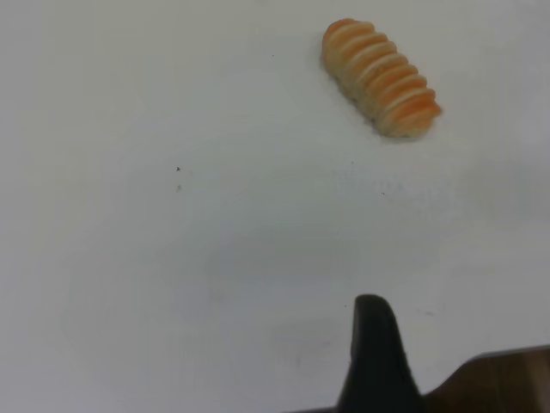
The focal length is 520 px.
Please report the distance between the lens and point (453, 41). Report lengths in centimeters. around 55.1 cm
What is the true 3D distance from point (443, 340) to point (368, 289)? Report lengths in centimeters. around 6.9 cm
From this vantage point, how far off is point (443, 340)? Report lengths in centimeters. around 41.5 cm
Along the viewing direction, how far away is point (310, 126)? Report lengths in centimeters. around 51.0 cm
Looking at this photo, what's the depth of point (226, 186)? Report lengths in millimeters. around 484 mm
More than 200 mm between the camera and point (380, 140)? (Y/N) Y
